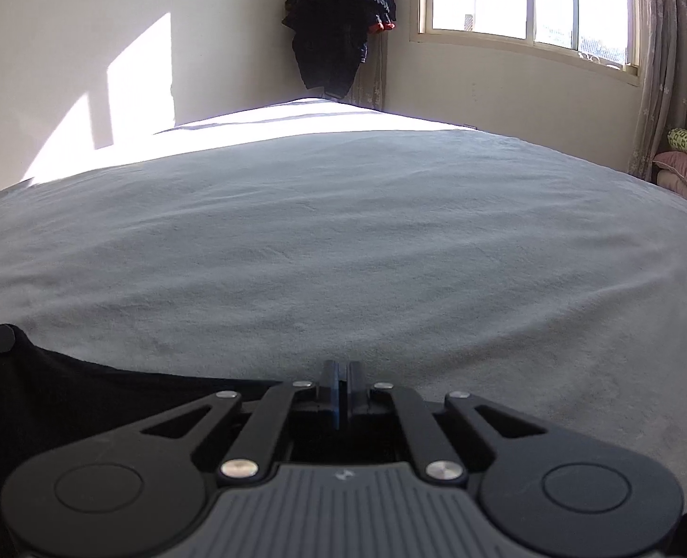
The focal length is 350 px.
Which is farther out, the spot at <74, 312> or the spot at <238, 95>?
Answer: The spot at <238, 95>
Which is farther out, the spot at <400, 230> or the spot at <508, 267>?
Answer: The spot at <400, 230>
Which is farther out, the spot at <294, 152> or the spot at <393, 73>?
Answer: The spot at <393, 73>
